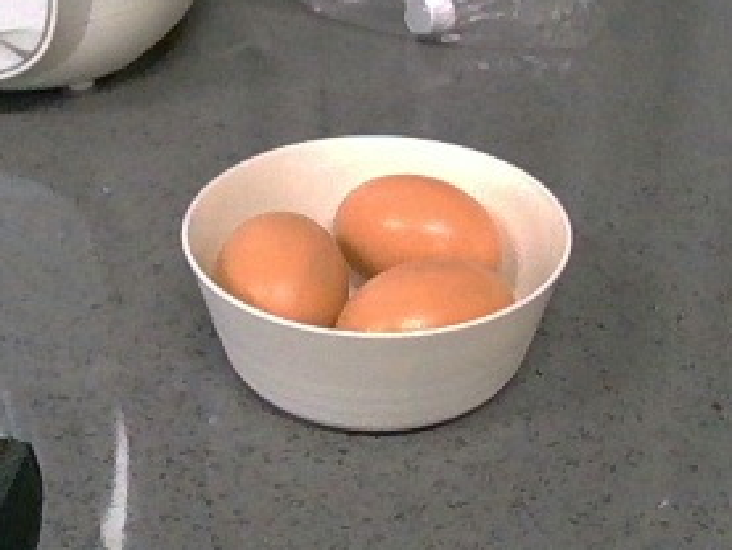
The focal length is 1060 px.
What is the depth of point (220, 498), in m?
0.291
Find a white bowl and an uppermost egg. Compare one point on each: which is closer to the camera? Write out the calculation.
White bowl: pixel (344, 379), depth ≈ 29.2 cm
Uppermost egg: pixel (397, 218), depth ≈ 34.8 cm
Compare the depths: 29.2 < 34.8
Closer to the camera: white bowl
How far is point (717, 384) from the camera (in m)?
0.335
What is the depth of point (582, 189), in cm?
44.9
